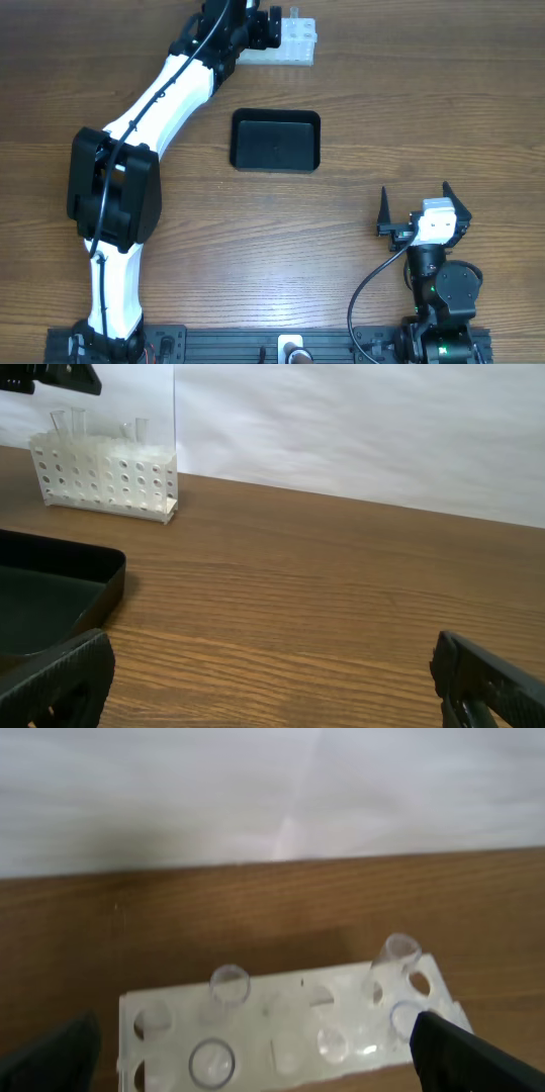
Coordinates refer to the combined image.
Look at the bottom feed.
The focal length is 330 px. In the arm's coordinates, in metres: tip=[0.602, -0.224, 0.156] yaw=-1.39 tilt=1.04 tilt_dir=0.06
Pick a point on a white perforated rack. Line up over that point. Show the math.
White perforated rack: at (281, 1021)
Going straight down, the gripper lands at: (231, 1062)
Gap right in the picture ≈ 0.024 m
Gap up in the picture ≈ 0.020 m
Picture right, in the arm's axes = (cos(yaw), sin(yaw)) = (cos(-1.39), sin(-1.39)) = (0.180, -0.984)
Picture up, in the arm's axes = (-sin(yaw), cos(yaw)) = (0.984, 0.180)
Move = gap right × picture right + gap up × picture up = 0.024 × (0.180, -0.984) + 0.020 × (0.984, 0.180) = (0.024, -0.020) m
Target = tip + move = (0.602, -0.224) + (0.024, -0.020) = (0.626, -0.244) m
Length of the move = √(0.024² + (-0.020)²) = 0.031 m
Lined up to begin with (within 0.02 m)? 0.031 ≥ 0.02, so no
